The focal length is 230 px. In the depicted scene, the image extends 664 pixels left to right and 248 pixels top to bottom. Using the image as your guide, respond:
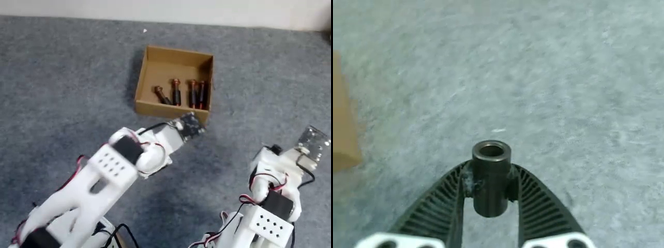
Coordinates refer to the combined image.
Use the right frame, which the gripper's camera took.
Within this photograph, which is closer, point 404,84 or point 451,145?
point 451,145

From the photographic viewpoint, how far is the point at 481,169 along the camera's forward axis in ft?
0.355

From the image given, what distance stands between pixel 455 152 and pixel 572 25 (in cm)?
18.5

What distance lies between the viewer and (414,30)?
0.276 metres

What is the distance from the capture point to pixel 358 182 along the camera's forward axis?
214 mm

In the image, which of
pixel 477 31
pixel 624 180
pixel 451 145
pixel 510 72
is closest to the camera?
pixel 624 180

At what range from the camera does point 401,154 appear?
0.722 feet

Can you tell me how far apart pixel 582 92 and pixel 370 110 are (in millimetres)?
214

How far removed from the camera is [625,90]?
22.5cm

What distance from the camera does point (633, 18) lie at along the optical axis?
0.834ft

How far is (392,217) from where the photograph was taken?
0.656ft

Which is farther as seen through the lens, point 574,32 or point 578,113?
point 574,32

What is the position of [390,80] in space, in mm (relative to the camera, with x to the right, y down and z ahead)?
(-123, -47, 252)

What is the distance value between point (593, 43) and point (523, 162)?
148mm

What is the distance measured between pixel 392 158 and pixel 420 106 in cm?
5.6

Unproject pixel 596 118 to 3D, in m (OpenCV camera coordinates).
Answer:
(0.085, -0.005, 0.217)

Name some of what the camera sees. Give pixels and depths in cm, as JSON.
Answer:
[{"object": "dark sleeve", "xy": [490, 188], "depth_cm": 11.1}]

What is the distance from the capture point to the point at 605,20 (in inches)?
10.09
